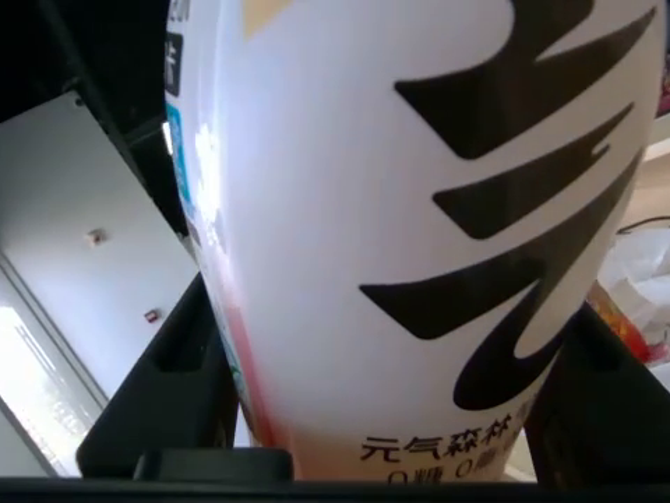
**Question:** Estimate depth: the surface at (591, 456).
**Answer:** approximately 6.8 cm

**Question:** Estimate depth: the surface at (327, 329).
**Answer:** approximately 6.1 cm

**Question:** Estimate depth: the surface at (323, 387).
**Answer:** approximately 6.7 cm

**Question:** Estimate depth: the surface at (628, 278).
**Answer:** approximately 49.5 cm

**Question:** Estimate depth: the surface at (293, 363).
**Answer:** approximately 6.6 cm

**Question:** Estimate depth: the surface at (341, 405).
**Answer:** approximately 6.8 cm

